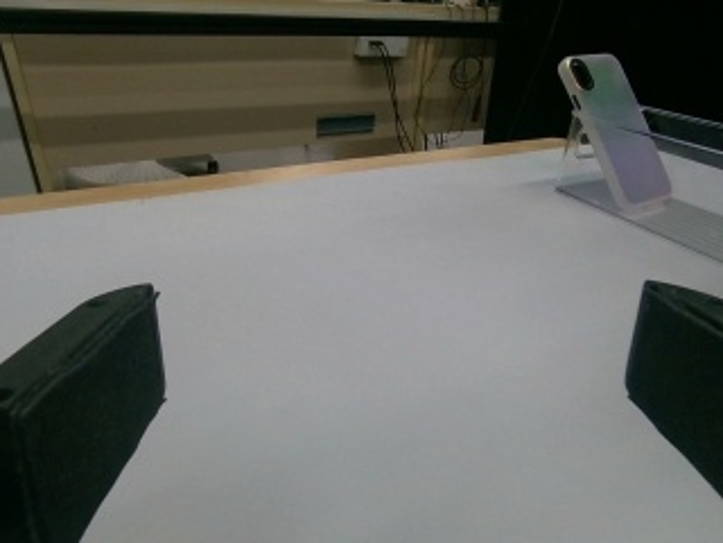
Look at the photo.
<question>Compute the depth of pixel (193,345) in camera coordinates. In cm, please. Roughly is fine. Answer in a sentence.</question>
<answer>The distance from the camera to pixel (193,345) comes out to 24 centimeters.</answer>
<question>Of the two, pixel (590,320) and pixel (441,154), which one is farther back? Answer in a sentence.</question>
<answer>Seen from the camera, of pixel (590,320) and pixel (441,154) the further one is pixel (441,154).</answer>
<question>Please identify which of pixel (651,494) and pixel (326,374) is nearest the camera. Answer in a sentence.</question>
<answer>Checking pixel (651,494) against pixel (326,374), the one with less depth is pixel (651,494).</answer>
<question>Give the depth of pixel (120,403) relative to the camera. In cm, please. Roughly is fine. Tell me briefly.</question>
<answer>The distance from the camera to pixel (120,403) is 8 centimeters.</answer>
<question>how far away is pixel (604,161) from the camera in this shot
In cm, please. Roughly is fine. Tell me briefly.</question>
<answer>Pixel (604,161) lies at roughly 42 centimeters from the camera.</answer>
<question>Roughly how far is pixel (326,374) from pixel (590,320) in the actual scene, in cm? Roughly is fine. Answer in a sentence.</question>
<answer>The real-world distance between pixel (326,374) and pixel (590,320) is approximately 16 centimeters.</answer>
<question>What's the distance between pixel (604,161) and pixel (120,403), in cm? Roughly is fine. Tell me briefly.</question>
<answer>The distance separating pixel (604,161) and pixel (120,403) is roughly 43 centimeters.</answer>
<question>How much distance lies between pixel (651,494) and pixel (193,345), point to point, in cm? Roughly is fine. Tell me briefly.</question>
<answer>The distance of pixel (651,494) from pixel (193,345) is about 20 centimeters.</answer>
